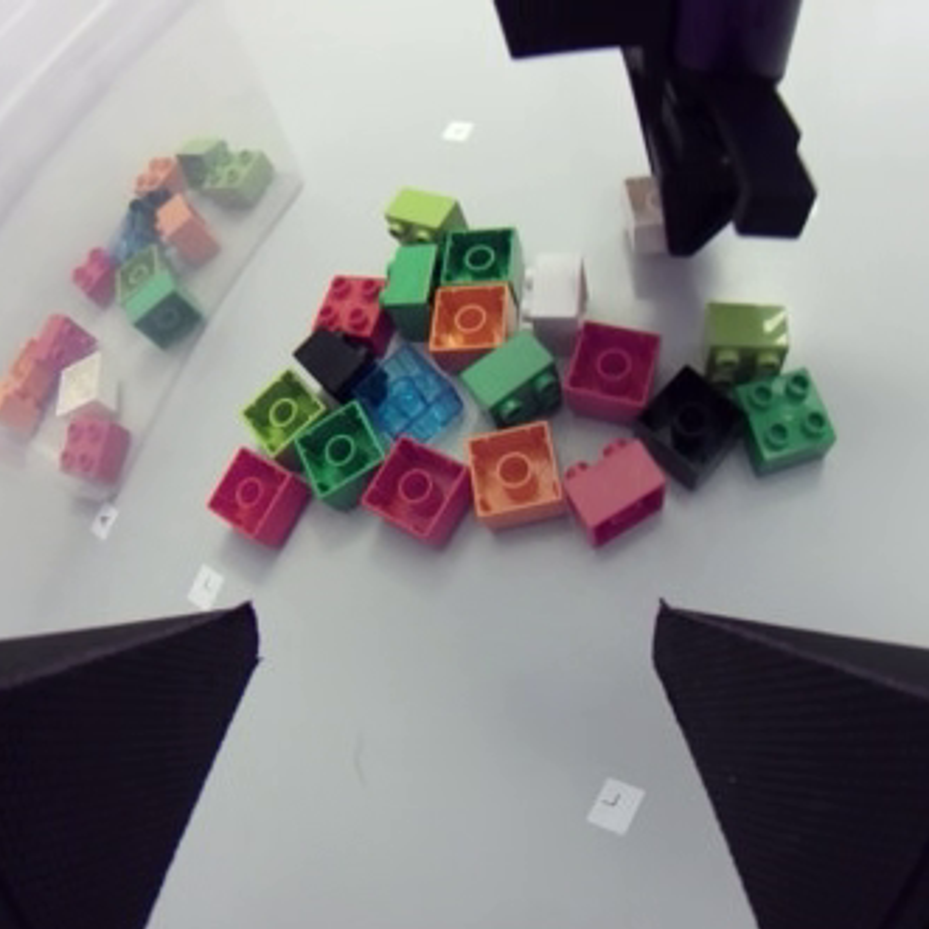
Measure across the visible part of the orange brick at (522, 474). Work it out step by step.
True size ≈ 3.2 cm
Opposite edges: (474, 485), (556, 468)
Size in the image = √((556 - 474)² + (485 - 468)²) = 84 px
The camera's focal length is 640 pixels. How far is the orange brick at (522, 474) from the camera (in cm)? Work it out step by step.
Depth = focal length · true size / size in the image = 640 · 3.2 / 84 = 24.4 cm
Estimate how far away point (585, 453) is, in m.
0.248
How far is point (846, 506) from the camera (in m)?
0.212
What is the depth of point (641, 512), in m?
0.228
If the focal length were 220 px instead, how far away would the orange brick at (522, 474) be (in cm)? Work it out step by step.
Depth = focal length · true size / size in the image = 220 · 3.2 / 84 = 8.4 cm
